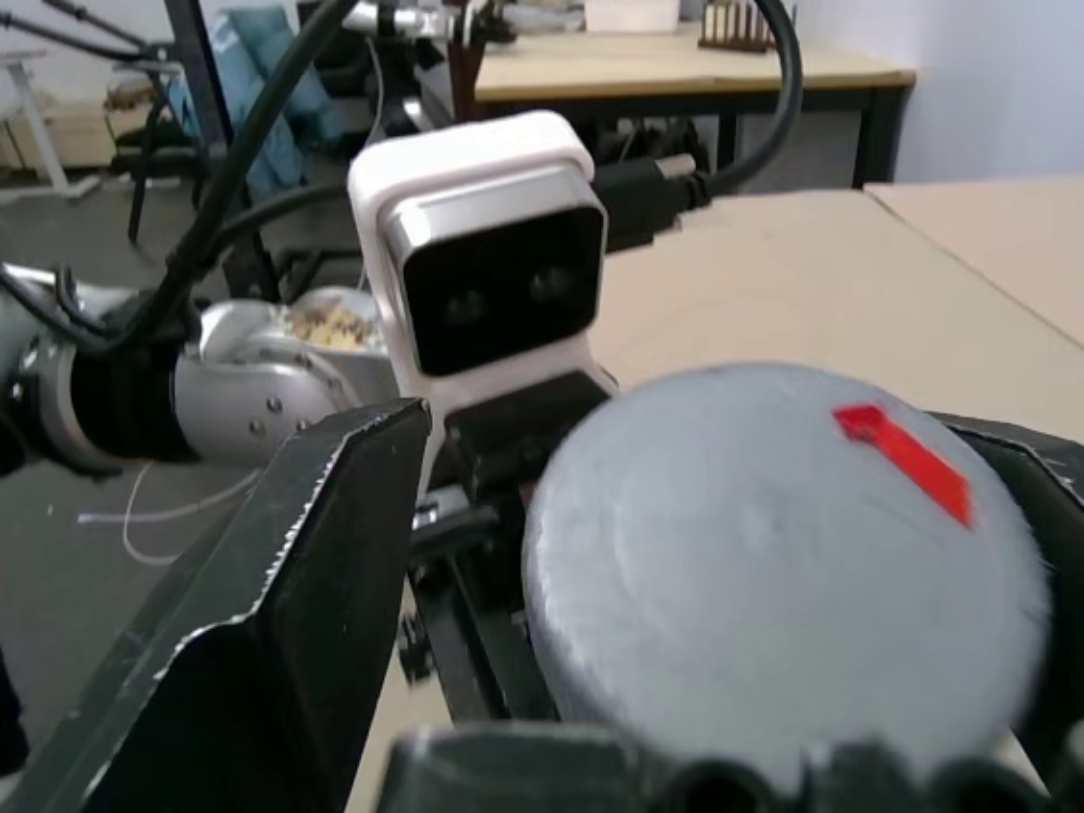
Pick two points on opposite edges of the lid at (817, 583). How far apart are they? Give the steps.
Actual span ≈ 4.7 cm
Edge pixels: (538, 496), (1046, 655)
Span in pixels = sqrt((1046 - 538)^2 + (655 - 496)^2) = 532 px
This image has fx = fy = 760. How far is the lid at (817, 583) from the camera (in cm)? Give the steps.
Depth = focal length * actual span / span in pixels = 760 * 4.7 / 532 = 6.7 cm
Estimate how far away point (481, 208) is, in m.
0.139
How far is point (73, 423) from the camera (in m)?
0.252
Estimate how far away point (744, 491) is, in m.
0.072
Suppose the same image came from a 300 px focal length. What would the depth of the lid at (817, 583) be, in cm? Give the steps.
Depth = focal length * actual span / span in pixels = 300 * 4.7 / 532 = 2.7 cm
